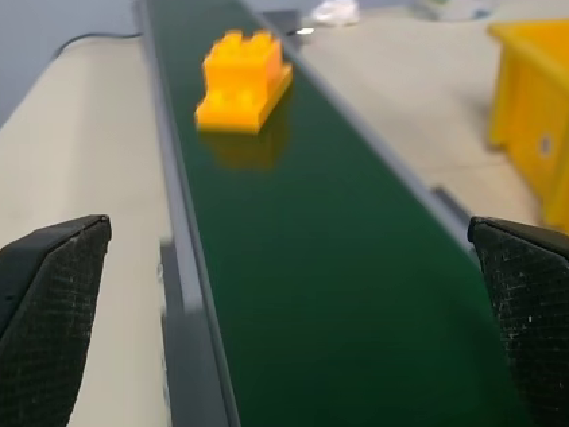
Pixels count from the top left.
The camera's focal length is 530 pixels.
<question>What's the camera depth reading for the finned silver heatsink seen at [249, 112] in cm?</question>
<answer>I can't see the finned silver heatsink here.</answer>
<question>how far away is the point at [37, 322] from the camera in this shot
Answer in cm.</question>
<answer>6.8 cm</answer>
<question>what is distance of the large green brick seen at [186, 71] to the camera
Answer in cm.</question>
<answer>This image doesn't seem to have a large green brick in it.</answer>
